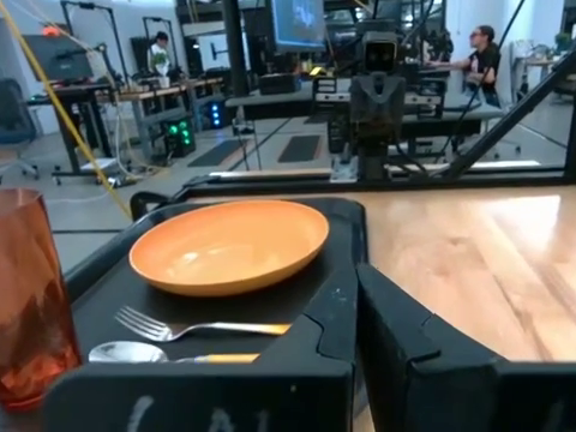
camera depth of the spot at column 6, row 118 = 5.08 metres
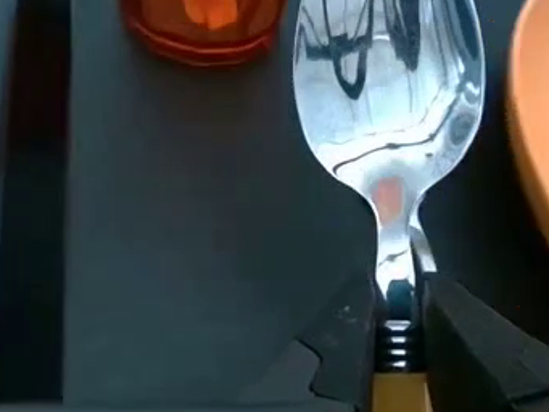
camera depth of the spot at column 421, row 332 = 0.09 metres
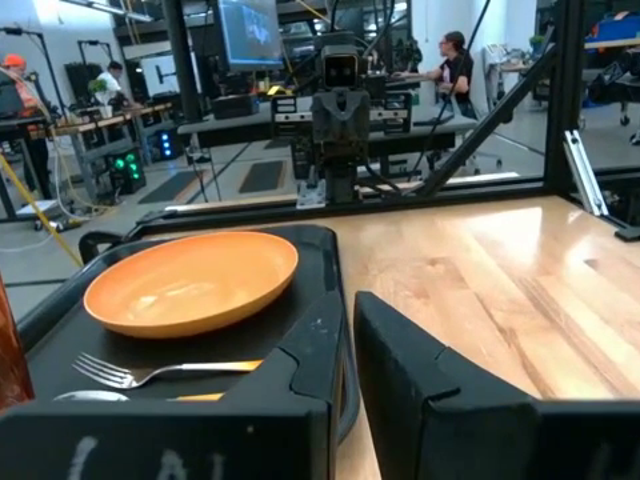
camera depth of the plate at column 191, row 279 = 0.58 metres
